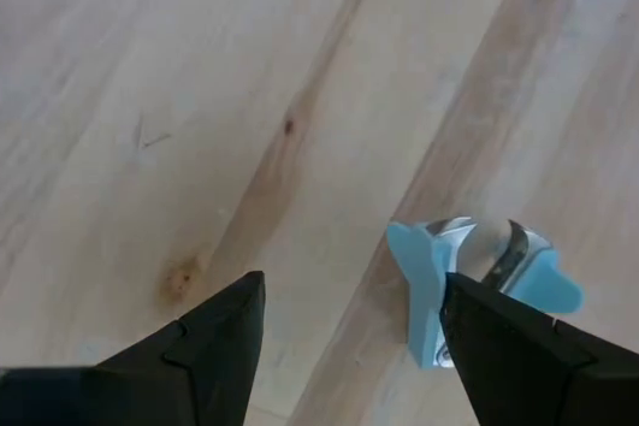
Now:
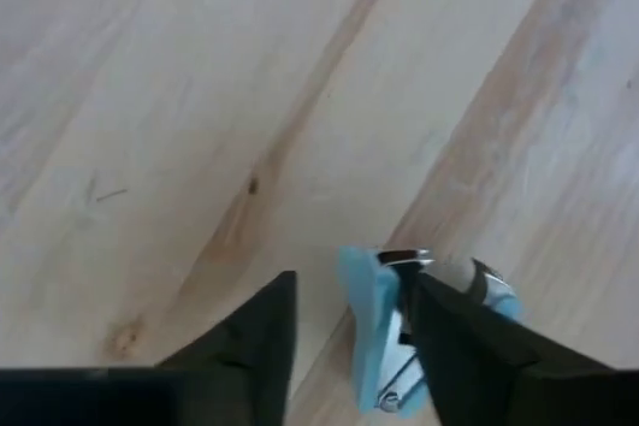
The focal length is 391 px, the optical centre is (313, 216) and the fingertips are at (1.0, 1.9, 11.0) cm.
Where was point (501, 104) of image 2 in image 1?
[507, 43]
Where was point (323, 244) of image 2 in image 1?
[355, 184]
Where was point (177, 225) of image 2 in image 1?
[220, 167]
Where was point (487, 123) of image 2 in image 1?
[496, 61]
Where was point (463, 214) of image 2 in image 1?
[481, 146]
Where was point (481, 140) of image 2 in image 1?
[492, 76]
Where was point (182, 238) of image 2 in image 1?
[225, 180]
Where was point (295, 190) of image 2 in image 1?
[328, 129]
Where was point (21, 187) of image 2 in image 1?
[73, 135]
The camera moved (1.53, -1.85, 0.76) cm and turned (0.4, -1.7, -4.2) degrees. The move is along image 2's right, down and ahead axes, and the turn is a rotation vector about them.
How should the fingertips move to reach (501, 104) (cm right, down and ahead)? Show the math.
In image 1: (507, 43)
Lens distortion: small
Without the rotation = (507, 43) rotated by (-0.4, 1.7, 4.2) degrees = (533, 59)
Disparity in y = 59 - 104 = -45 px
Pixels from centre = 59 - 216 = -157 px
Depth = (focal length * move down - pixels from centre * move ahead) / disparity = (391 * (-1.85) - (-157) * 0.76) / (-45) = (-723.35 - (-119.32)) / (-45) = -604.03 / (-45) = 13.4 cm
Right of the camera = (x - centre x) * depth / focal length = (501 - 313) * 13.4 / 391 = 6.4 cm
Down from the camera = (y - centre y) * depth / focal length = (104 - 216) * 13.4 / 391 = -3.8 cm
From the fingertips = (right, down, depth) - fingertips = (6.4, -3.8, 13.4) - (1.0, 1.9, 11.0) = (5.4, -5.7, 2.4) cm
If I closed now, would that point be between the fingertips? no
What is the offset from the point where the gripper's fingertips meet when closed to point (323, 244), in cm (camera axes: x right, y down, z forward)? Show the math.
In image 1: (355, 184)
Lens distortion: small
Without the rotation = (355, 184) rotated by (-0.4, 1.7, 4.2) degrees = (369, 190)
Disparity in y = 190 - 244 = -54 px
Pixels from centre = 190 - 216 = -26 px
Depth = (focal length * move down - pixels from centre * move ahead) / disparity = (391 * (-1.85) - (-26) * 0.76) / (-54) = (-723.35 - (-19.76)) / (-54) = -703.59 / (-54) = 13.0 cm
Right of the camera = (x - centre x) * depth / focal length = (323 - 313) * 13.0 / 391 = 0.3 cm
Down from the camera = (y - centre y) * depth / focal length = (244 - 216) * 13.0 / 391 = 0.9 cm
From the fingertips = (right, down, depth) - fingertips = (0.3, 0.9, 13.0) - (1.0, 1.9, 11.0) = (-0.7, -1.0, 2.0) cm
If I closed now, would that point be between the fingertips? no
